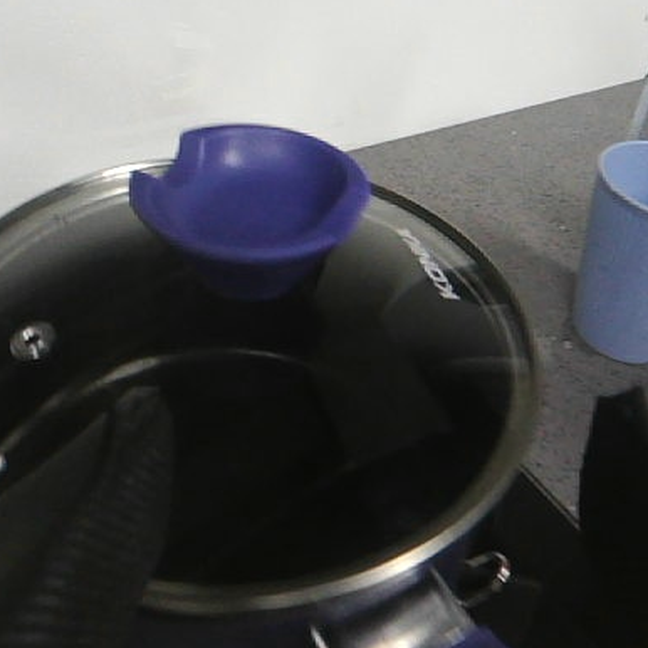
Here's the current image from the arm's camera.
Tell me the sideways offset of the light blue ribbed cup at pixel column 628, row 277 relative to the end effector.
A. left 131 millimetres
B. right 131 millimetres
B
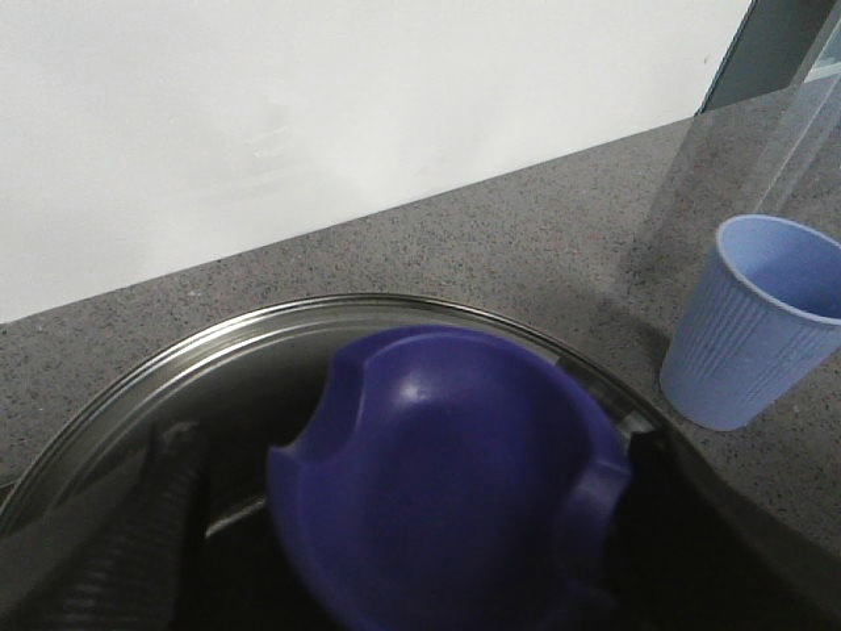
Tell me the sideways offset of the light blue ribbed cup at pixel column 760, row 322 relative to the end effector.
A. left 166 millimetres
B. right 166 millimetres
B
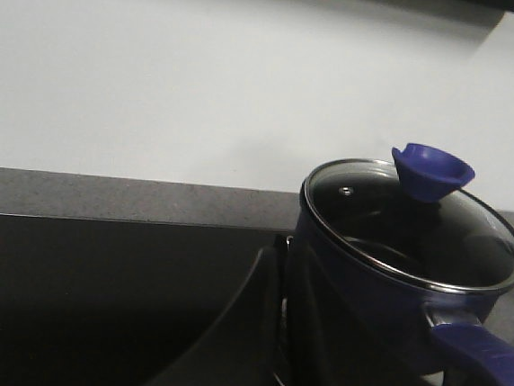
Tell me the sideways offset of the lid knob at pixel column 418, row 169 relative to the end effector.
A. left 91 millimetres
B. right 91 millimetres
B
